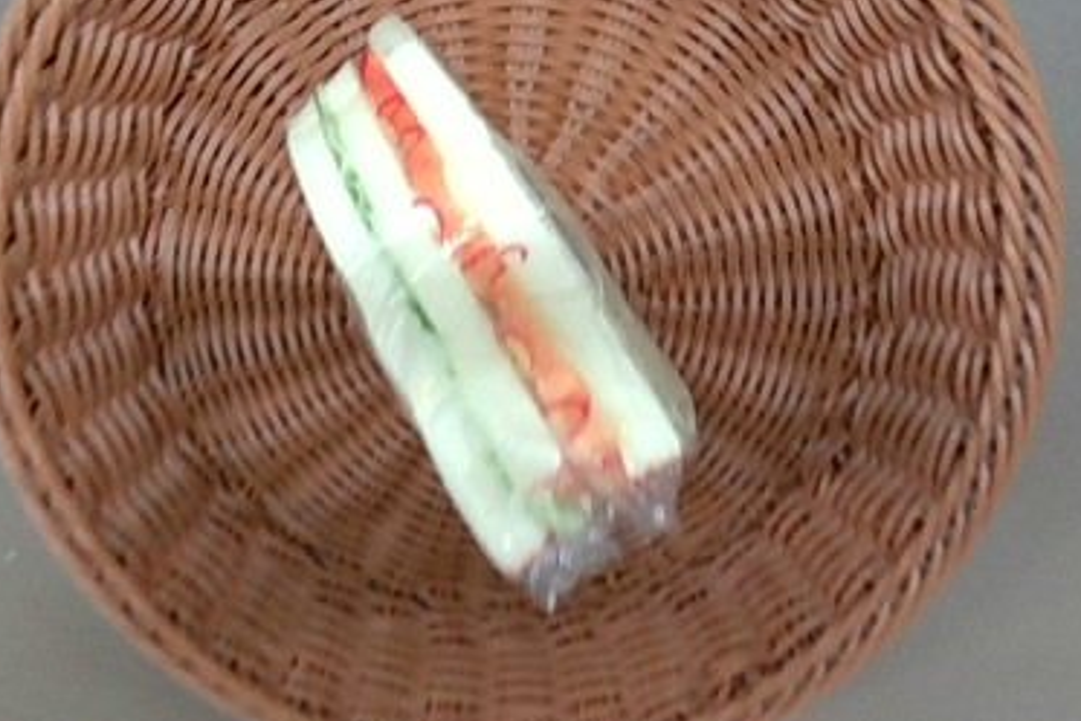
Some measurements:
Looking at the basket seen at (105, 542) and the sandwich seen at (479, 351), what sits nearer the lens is the sandwich.
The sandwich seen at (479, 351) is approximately 0.05 metres in width.
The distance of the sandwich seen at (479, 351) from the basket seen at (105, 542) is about 0.14 metres.
